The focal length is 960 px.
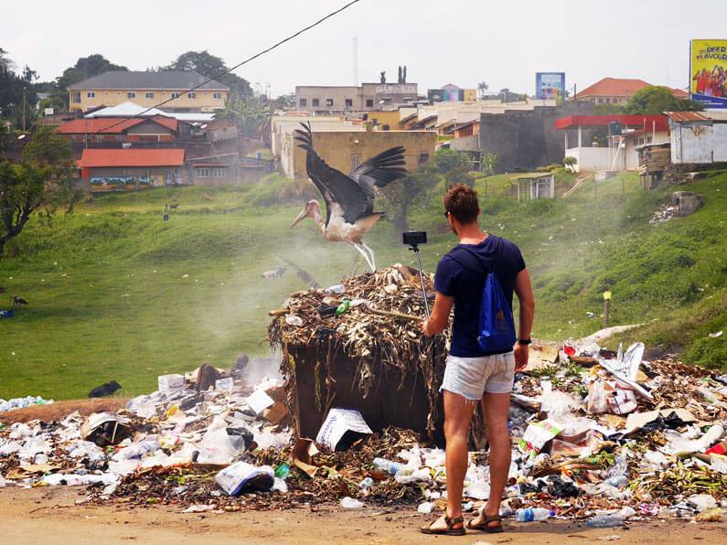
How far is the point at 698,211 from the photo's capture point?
26273 millimetres

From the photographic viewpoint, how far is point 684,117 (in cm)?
3155

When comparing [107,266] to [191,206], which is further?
[191,206]

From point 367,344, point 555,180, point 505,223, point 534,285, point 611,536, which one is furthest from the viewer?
point 555,180

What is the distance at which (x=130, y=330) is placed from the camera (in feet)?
79.7

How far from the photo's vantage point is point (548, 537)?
5.08m

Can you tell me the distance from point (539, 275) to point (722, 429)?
17761 mm

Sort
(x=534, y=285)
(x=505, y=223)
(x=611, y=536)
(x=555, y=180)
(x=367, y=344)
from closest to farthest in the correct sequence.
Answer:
(x=611, y=536) → (x=367, y=344) → (x=534, y=285) → (x=505, y=223) → (x=555, y=180)

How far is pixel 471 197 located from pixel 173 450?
3939mm

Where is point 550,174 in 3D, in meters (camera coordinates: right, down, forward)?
(7.88, -4.16, 40.80)

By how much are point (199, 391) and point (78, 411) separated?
1.35 m

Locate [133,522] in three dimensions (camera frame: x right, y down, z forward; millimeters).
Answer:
(-1420, 1548, 5867)

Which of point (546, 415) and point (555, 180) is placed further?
point (555, 180)

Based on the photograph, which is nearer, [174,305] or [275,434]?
[275,434]

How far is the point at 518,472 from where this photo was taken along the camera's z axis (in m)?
6.55

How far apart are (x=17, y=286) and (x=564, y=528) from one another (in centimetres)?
3038

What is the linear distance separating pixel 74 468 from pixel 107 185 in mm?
47326

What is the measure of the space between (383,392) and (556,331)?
11569 mm

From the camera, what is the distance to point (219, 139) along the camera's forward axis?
206 ft

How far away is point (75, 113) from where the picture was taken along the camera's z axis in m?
78.4

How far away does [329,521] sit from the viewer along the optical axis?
5.79 m

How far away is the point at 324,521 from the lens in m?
5.78

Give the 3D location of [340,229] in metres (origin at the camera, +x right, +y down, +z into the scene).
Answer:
(-0.29, -0.53, 12.02)
